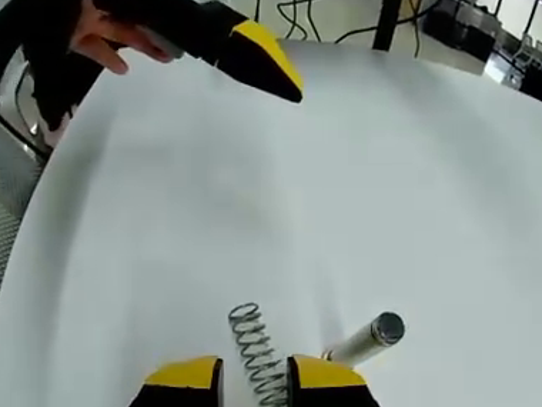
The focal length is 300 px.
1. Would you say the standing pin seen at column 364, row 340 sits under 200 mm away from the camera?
yes
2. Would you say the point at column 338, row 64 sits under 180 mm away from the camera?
no
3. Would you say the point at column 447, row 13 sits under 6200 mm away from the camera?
yes
